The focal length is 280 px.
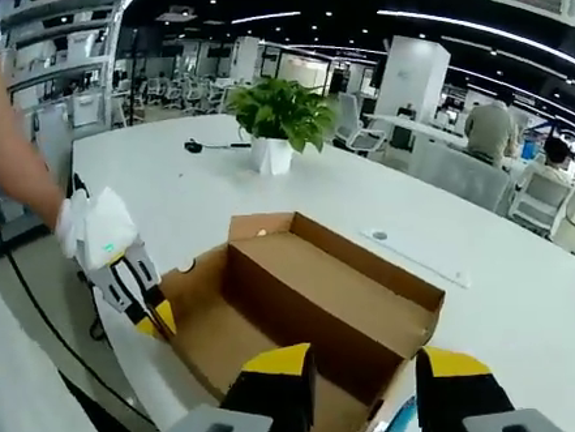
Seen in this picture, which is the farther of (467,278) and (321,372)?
(467,278)

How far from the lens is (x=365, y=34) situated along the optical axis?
503.6 cm

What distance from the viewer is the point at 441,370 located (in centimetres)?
7.2

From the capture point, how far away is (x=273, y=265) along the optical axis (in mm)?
376

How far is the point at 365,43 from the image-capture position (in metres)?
5.16

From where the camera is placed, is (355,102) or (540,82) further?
(540,82)

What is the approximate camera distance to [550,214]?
4.870 feet

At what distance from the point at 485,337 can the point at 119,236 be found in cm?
55.3

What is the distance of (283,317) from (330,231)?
0.18 meters

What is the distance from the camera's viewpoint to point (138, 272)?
283 mm

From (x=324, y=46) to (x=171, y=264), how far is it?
261.11 inches

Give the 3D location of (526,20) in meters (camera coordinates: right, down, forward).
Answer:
(2.672, -2.562, 1.747)

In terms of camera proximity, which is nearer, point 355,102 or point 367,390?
point 367,390

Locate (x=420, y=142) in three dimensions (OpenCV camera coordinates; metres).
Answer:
(1.492, -0.867, 2.823)

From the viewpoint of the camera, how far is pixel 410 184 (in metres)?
1.01

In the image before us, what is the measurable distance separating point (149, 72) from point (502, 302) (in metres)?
7.29

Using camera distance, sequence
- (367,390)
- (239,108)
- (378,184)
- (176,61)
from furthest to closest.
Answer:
(176,61) > (378,184) > (239,108) > (367,390)

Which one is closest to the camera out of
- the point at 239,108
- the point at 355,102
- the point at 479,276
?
the point at 479,276

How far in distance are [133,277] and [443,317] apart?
0.49 m

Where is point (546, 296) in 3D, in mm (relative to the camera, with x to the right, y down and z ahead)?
(633, 206, 436)

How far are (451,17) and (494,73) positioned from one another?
2520 mm

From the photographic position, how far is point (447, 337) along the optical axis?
1.196ft

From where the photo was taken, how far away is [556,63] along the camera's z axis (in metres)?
2.33
